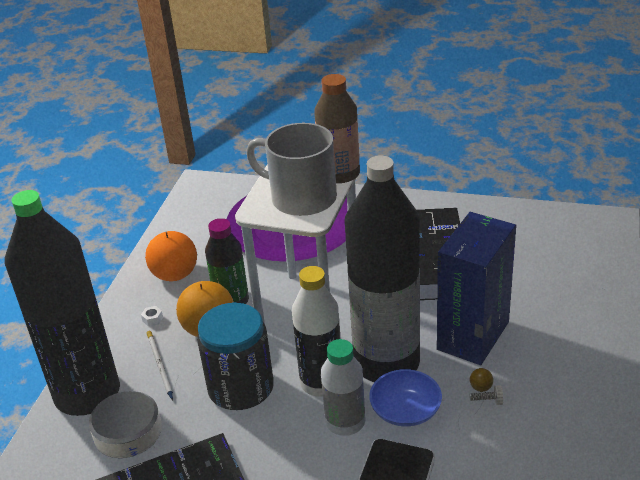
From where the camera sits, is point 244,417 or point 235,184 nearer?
point 244,417

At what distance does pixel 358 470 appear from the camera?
3.610ft

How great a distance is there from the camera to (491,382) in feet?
3.840

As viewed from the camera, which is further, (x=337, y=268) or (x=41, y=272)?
(x=337, y=268)

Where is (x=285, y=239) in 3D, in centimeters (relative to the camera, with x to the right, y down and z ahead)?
(-4.9, -0.1, 134.1)

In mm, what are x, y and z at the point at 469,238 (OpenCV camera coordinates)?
(186, -2, 1162)

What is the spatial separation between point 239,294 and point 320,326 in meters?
0.236

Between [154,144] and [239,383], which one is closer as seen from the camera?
[239,383]

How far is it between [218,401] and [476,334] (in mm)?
338

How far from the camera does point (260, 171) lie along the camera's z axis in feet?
3.922

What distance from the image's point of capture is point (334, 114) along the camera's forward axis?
1149mm

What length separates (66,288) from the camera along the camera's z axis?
3.547ft

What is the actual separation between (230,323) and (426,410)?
265mm

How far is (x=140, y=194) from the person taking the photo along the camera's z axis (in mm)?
2807

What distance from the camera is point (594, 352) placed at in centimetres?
122.6

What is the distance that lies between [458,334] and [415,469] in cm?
20.1

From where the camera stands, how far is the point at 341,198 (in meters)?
1.181
